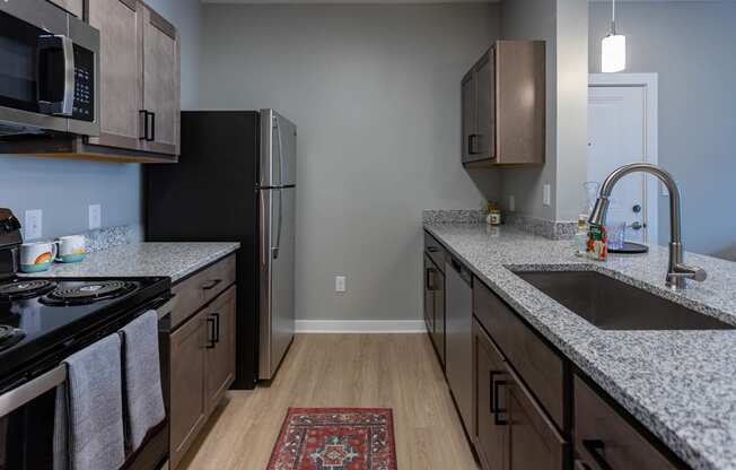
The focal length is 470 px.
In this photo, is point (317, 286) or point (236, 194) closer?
point (236, 194)

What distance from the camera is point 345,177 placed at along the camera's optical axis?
3832 mm

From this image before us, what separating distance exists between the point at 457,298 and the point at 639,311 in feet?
3.00

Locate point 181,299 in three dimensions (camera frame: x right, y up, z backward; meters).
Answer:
(-0.74, -0.26, -1.88)

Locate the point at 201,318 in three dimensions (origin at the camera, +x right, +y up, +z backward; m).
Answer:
(-0.75, -0.37, -2.12)

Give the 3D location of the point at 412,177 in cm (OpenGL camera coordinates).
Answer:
(36, 46, -384)

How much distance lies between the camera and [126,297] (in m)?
1.42

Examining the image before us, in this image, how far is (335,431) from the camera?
231 centimetres

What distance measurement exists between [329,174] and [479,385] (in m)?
2.37

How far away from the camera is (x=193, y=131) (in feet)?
8.96

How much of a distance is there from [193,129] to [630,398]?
2601 mm

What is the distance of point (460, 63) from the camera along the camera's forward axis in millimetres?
3775

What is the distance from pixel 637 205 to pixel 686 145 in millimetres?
595

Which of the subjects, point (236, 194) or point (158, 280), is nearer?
point (158, 280)

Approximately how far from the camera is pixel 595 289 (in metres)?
1.81

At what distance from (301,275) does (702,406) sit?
131 inches

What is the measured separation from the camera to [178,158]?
2.72 meters

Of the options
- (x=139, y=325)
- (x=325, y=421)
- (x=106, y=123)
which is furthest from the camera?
(x=325, y=421)

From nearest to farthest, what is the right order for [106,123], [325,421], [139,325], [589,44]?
[139,325]
[106,123]
[325,421]
[589,44]

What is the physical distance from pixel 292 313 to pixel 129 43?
2136 mm

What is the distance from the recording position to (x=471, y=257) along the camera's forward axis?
2.05 metres

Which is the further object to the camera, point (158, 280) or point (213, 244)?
point (213, 244)

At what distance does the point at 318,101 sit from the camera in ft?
12.5
